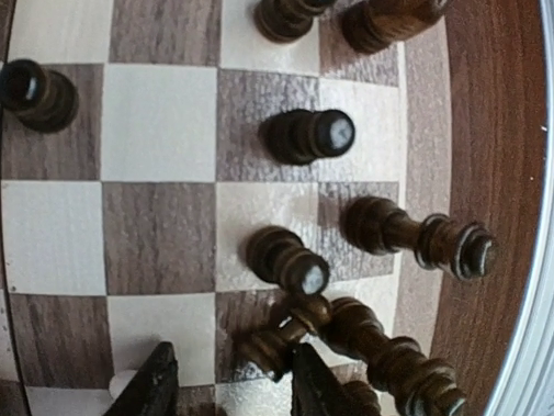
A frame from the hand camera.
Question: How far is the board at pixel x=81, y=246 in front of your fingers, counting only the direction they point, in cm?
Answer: Around 1.0 cm.

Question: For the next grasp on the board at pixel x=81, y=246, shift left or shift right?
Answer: Left.

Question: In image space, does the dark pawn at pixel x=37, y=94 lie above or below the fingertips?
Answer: Above.

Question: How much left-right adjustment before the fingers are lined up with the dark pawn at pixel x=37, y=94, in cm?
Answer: Left 3.8 cm.

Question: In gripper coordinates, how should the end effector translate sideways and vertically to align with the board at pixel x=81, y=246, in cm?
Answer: Left 4.0 cm, up 3.1 cm.

